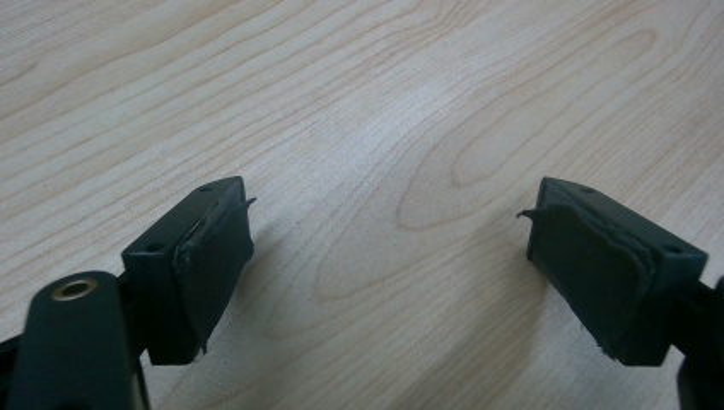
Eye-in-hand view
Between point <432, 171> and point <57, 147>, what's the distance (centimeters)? 12.1 centimeters
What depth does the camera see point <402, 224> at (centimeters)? 10.9 centimeters
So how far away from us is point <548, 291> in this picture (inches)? 4.0 inches
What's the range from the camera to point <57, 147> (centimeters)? 11.8 centimeters
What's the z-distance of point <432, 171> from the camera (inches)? 4.6 inches
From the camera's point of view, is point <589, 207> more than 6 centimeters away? Yes
